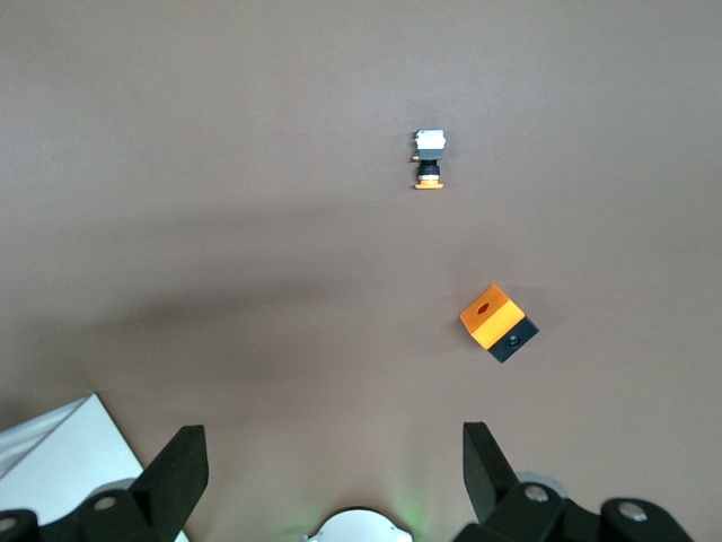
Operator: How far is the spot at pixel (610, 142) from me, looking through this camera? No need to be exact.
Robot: ~603 millimeters
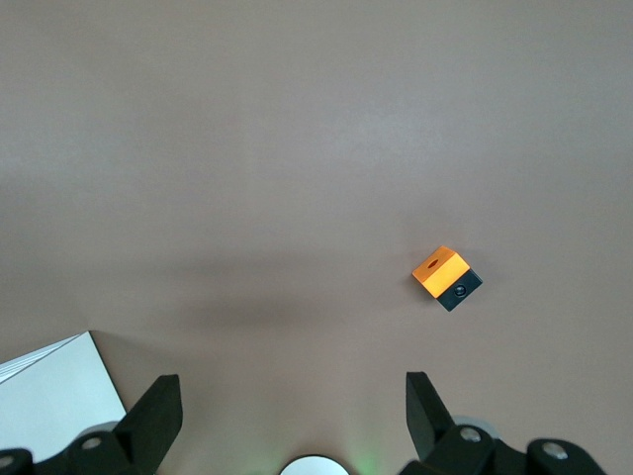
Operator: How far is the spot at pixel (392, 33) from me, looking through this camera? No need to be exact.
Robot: ~608 millimeters
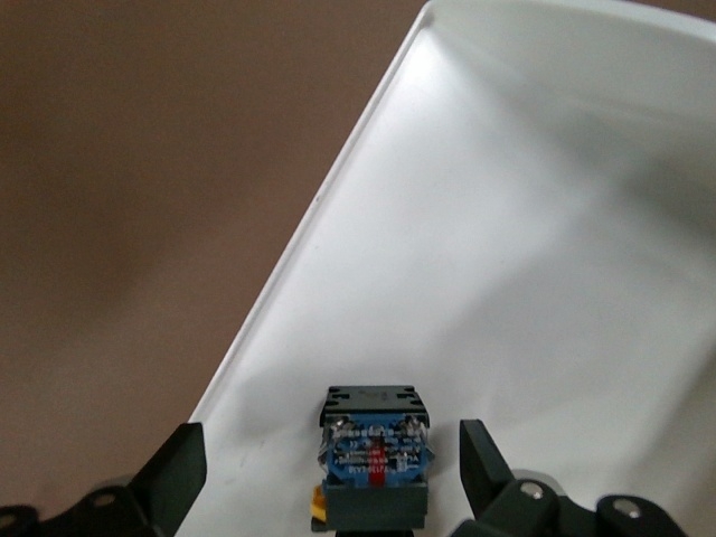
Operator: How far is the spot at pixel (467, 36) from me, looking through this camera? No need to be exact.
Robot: ~155 millimeters
